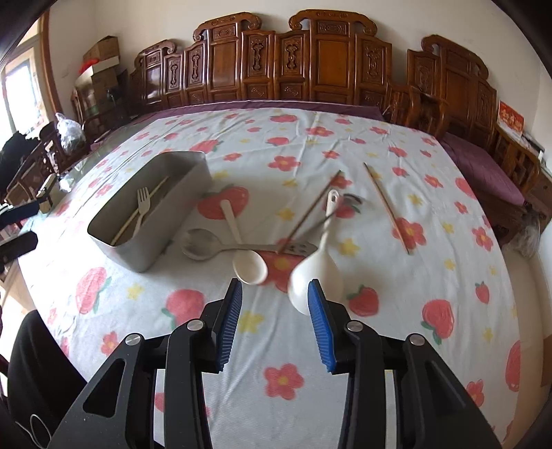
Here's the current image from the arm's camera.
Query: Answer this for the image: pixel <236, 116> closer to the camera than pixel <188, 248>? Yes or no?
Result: No.
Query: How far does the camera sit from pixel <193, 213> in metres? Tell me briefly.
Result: Looks like 0.298 meters.
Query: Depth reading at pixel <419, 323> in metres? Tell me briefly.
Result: Maybe 0.170 meters.
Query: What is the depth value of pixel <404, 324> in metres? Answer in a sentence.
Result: The depth is 0.173 meters.
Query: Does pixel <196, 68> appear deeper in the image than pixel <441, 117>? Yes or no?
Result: Yes.
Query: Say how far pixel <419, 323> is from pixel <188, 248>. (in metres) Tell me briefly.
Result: ~0.285 meters
